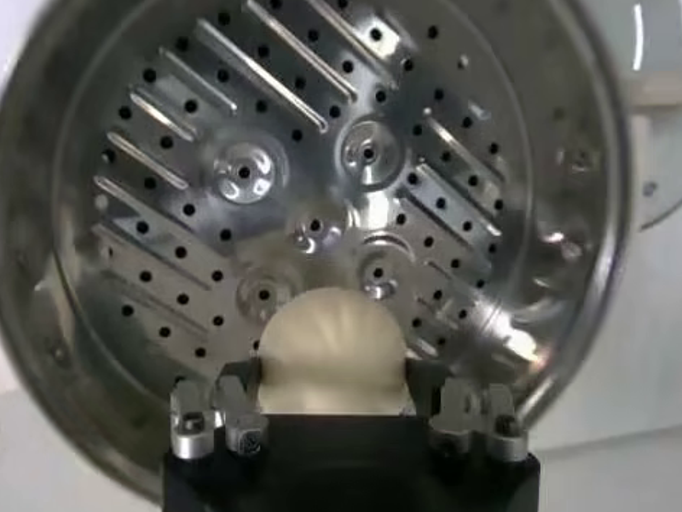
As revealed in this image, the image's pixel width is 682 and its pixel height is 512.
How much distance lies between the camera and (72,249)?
0.240m

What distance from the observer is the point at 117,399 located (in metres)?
0.240

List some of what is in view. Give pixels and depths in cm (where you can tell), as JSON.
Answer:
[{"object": "perforated floor", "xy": [279, 164], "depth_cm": 27.0}, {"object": "baozi", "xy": [331, 352]}]

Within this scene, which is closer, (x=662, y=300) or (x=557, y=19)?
(x=557, y=19)

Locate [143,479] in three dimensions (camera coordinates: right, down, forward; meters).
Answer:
(-0.093, 0.105, 0.215)

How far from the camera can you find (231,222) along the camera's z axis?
270mm

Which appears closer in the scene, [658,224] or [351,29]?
[351,29]

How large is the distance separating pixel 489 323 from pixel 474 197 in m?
0.081

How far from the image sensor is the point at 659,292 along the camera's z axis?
1.776 feet

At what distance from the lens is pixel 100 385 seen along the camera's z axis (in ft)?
0.776

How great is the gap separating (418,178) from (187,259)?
0.479 ft

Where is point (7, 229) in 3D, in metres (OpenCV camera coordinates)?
(-0.143, -0.012, 0.193)

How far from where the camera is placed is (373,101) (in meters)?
0.275

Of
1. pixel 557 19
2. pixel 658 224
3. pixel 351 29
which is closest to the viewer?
pixel 557 19

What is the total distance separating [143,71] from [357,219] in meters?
0.143

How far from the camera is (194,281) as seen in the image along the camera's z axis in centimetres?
27.1

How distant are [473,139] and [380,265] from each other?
9.4 centimetres

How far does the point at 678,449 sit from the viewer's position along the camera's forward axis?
584 mm
